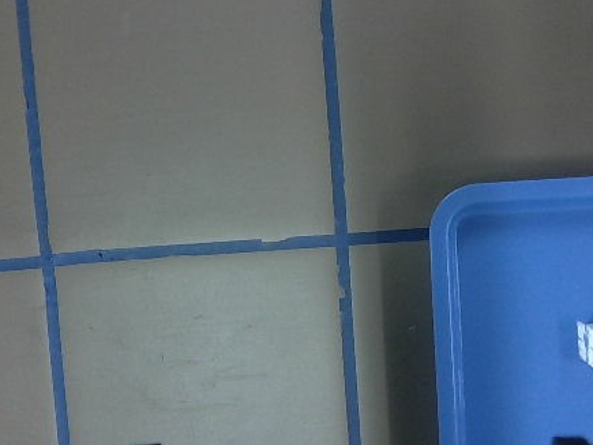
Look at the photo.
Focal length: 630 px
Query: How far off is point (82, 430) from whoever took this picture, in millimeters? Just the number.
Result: 525
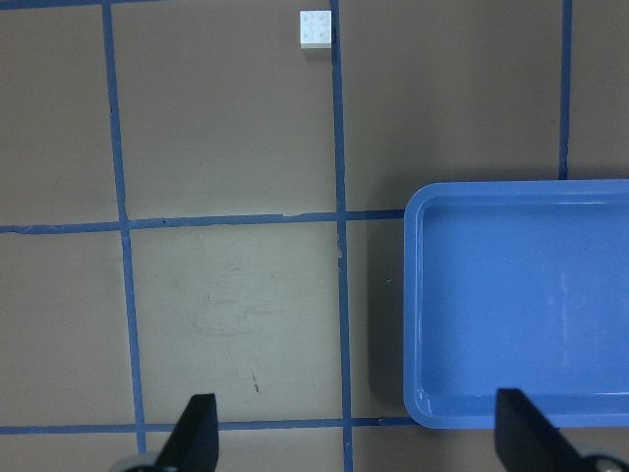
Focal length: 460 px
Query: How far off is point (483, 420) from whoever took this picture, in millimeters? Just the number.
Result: 488
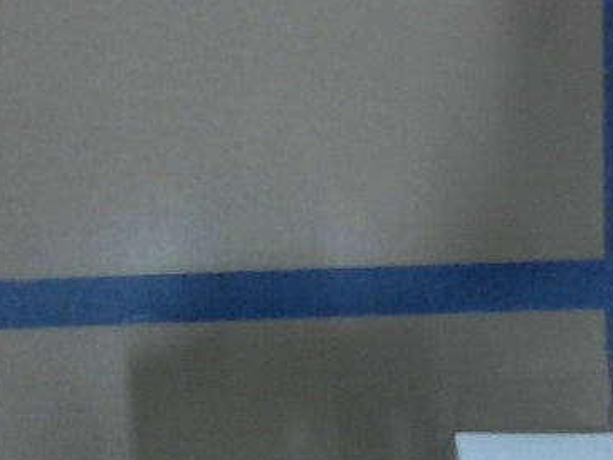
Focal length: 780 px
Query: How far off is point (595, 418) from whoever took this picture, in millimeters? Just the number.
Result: 154
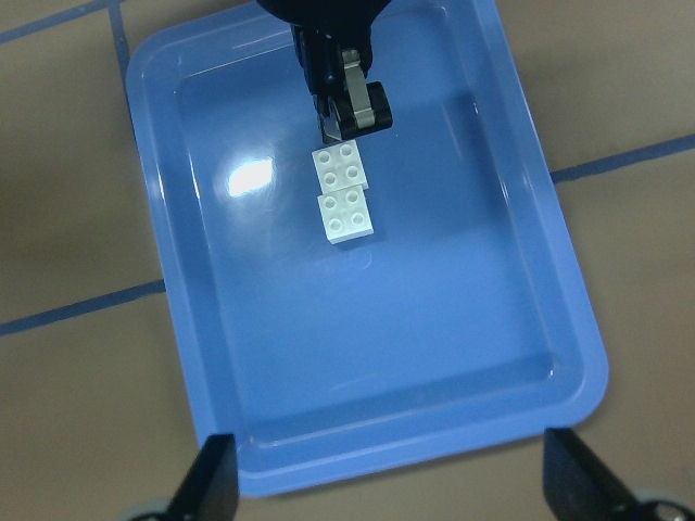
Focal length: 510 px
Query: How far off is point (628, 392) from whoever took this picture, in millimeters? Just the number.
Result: 332
